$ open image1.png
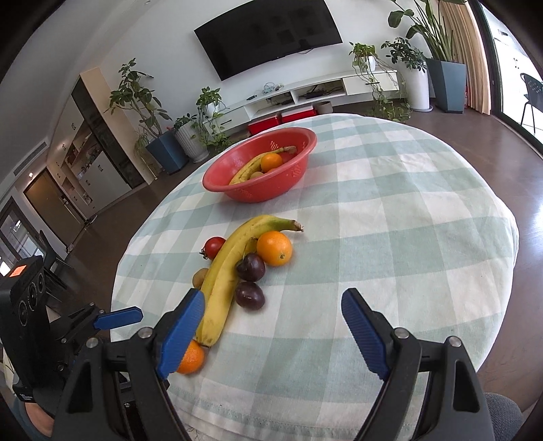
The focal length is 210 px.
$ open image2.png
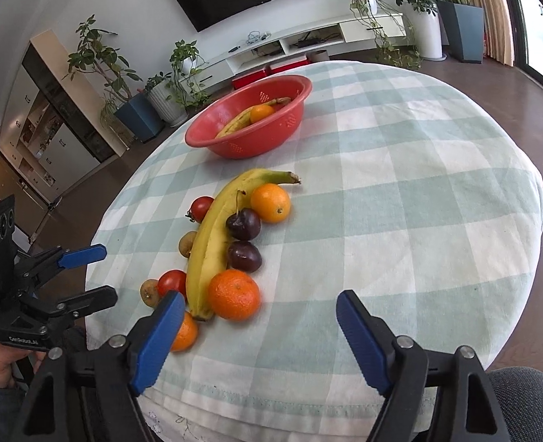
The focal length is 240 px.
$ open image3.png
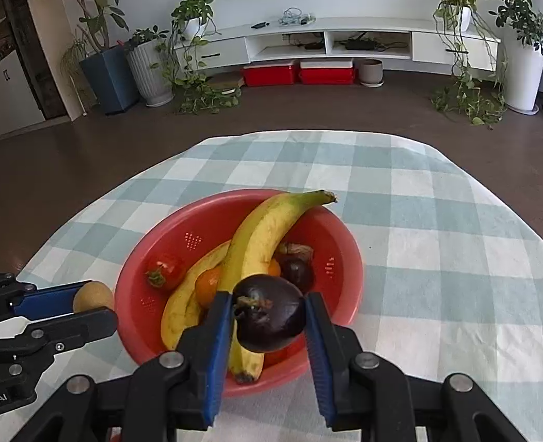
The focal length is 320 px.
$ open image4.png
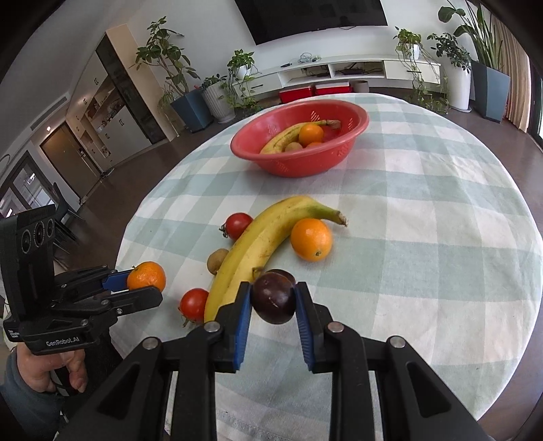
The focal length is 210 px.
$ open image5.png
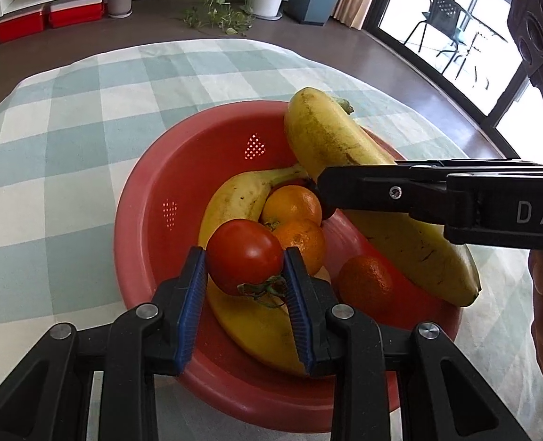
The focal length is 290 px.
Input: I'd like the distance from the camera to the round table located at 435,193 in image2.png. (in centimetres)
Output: 17.6
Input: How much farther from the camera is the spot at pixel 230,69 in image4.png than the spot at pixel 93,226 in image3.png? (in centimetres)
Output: 123.3
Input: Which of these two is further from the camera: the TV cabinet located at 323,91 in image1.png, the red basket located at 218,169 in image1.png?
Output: TV cabinet
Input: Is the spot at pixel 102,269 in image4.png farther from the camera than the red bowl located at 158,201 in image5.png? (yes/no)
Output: yes
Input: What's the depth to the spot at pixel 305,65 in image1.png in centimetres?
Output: 158.2
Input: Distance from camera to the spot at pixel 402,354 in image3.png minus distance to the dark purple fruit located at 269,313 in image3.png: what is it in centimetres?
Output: 10.8
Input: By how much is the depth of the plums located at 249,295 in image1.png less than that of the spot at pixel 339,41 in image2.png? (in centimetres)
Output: 127.1
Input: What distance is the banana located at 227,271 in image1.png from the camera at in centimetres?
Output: 20.4
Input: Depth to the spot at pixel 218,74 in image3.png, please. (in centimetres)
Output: 204.5
